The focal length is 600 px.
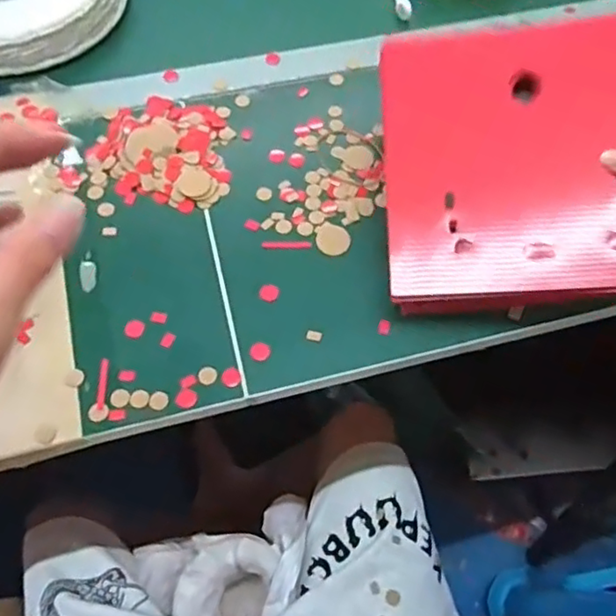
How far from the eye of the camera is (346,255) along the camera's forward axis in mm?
500

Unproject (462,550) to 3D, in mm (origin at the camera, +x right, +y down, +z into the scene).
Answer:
(280, 439, 1061)

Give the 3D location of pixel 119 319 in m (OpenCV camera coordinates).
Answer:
(-0.146, 0.009, 0.477)

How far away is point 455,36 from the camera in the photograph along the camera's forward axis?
485mm

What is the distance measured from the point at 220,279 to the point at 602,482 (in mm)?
767

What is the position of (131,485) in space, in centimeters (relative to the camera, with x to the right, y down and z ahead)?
(-24.9, 25.1, 85.8)

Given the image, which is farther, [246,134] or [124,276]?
[246,134]

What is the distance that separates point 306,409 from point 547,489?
44.5 cm

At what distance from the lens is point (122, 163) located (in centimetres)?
53.5

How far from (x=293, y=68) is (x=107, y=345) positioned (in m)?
0.322

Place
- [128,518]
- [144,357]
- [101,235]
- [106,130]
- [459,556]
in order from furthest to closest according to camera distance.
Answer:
[459,556] > [128,518] > [106,130] > [101,235] > [144,357]

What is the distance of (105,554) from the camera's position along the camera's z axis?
0.625m

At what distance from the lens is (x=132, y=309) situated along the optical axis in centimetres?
48.1

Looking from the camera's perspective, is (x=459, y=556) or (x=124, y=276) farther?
(x=459, y=556)

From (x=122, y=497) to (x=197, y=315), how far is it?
48.7cm

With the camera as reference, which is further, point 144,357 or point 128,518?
point 128,518

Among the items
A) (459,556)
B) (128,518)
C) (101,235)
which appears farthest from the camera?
(459,556)

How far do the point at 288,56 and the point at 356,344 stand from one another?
0.315m

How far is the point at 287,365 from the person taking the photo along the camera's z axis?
458mm

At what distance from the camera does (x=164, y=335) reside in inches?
18.55

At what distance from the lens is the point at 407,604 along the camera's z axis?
55.4 centimetres

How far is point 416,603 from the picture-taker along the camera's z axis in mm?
560

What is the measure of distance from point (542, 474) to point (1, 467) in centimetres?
86.5
